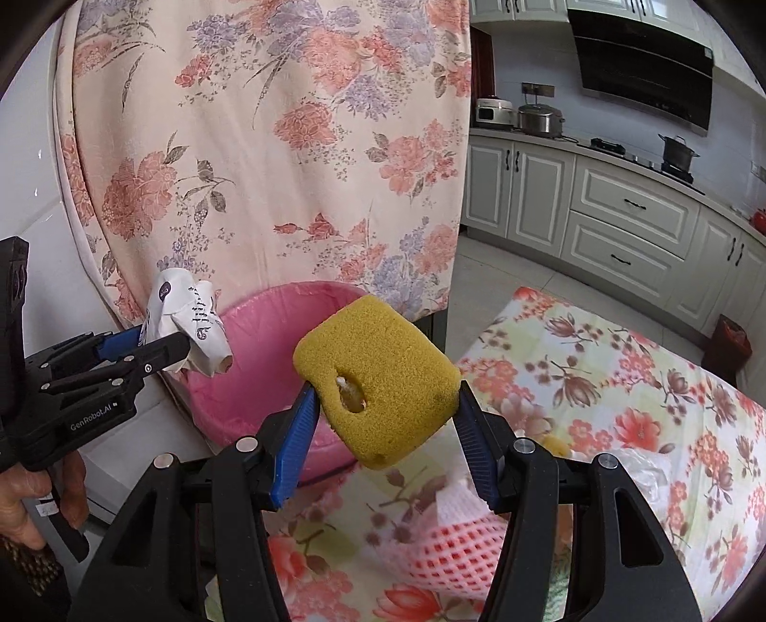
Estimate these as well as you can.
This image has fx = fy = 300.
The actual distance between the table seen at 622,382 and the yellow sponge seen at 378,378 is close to 0.37 metres.
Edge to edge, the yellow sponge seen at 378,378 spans 0.05 metres.
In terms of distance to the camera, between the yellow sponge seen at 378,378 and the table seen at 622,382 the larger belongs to the table.
